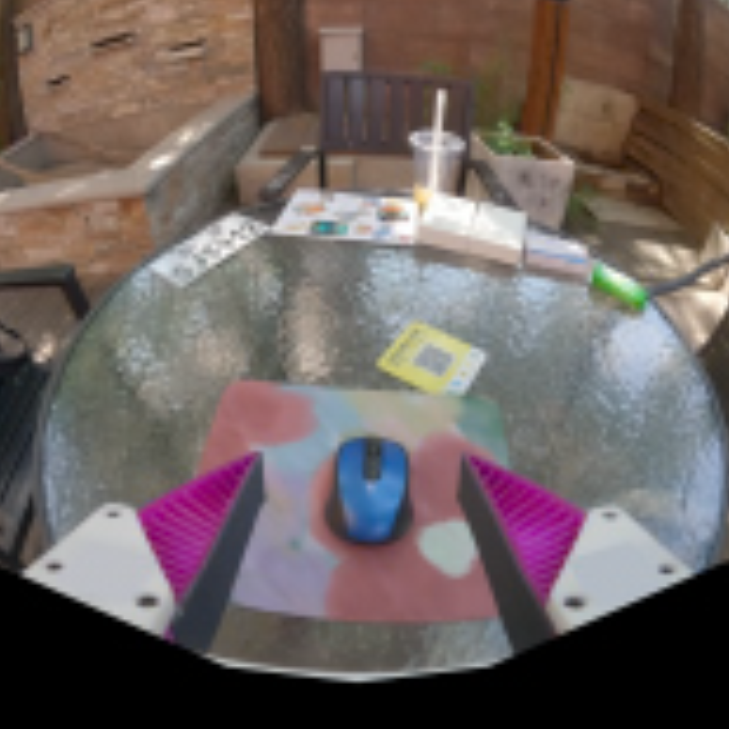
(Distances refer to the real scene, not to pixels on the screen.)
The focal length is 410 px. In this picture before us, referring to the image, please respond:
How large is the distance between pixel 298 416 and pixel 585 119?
3.622 metres

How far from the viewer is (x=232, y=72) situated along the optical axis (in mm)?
2417

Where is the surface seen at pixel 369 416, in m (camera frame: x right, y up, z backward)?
(0.004, -0.046, -0.361)

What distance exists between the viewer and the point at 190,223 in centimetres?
183.8

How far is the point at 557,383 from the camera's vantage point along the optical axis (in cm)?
39.1

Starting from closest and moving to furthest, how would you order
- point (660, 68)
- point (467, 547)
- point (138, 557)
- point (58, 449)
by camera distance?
1. point (138, 557)
2. point (467, 547)
3. point (58, 449)
4. point (660, 68)

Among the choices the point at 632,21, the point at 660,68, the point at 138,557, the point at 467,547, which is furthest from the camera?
the point at 660,68

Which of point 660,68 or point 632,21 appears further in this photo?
point 660,68

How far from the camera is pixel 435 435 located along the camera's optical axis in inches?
13.76

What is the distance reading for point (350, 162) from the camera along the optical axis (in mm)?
1994

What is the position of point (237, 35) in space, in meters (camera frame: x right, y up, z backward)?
(-0.945, 2.377, -2.187)

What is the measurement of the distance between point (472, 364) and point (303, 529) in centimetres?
23.0

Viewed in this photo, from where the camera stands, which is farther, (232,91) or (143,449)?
(232,91)

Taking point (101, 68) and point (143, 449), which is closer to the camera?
point (143, 449)

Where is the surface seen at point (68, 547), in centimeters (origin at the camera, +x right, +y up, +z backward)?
(-7.0, -4.8, -7.2)

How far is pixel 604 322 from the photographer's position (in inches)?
17.97

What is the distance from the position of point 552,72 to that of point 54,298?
2824mm

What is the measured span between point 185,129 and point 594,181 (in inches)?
109.97

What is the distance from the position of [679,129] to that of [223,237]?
3365mm

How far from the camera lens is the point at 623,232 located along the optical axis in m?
2.155

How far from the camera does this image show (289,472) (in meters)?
0.319

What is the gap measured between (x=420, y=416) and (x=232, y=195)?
2.345 metres

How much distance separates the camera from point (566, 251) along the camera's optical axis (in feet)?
1.740
